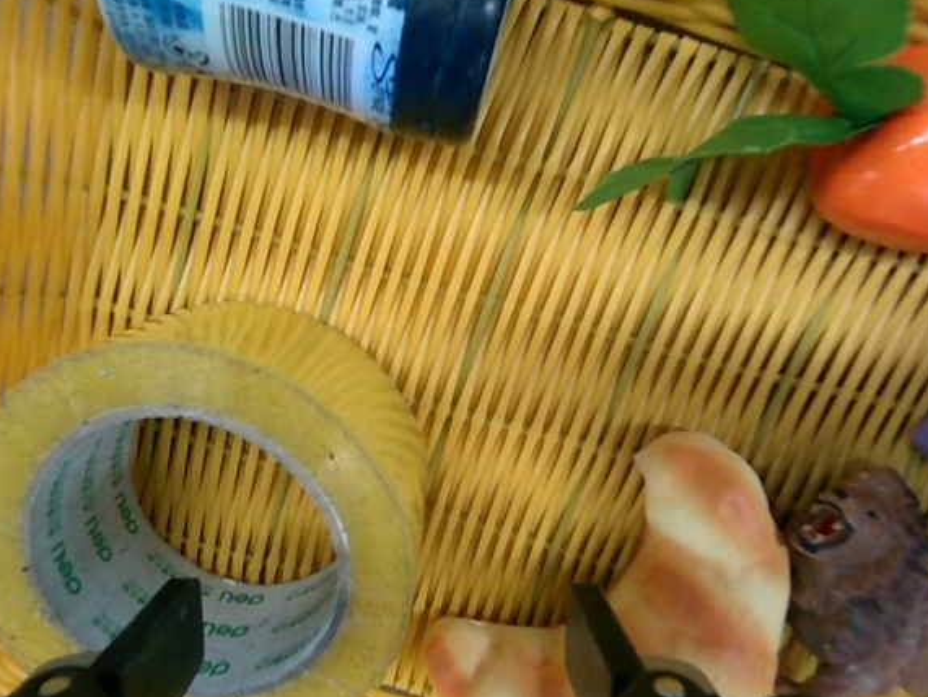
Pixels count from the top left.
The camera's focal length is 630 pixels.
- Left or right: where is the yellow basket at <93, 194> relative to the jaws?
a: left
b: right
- a: left
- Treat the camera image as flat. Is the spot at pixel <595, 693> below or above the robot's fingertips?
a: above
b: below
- b: below
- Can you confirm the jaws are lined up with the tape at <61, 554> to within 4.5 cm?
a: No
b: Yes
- a: No
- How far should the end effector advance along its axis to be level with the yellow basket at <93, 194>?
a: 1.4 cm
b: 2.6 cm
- b: 2.6 cm
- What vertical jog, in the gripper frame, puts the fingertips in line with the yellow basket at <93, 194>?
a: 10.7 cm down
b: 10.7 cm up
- b: 10.7 cm up
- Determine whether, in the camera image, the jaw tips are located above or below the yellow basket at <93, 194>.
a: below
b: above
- a: below
